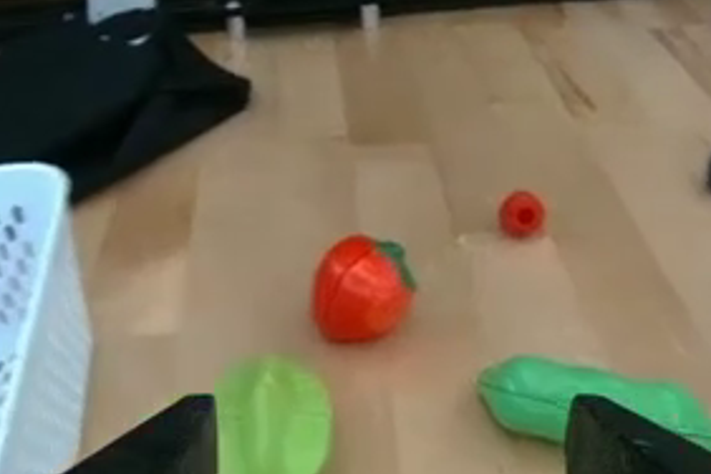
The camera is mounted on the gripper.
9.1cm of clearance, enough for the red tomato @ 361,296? yes
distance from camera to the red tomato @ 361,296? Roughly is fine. 35cm
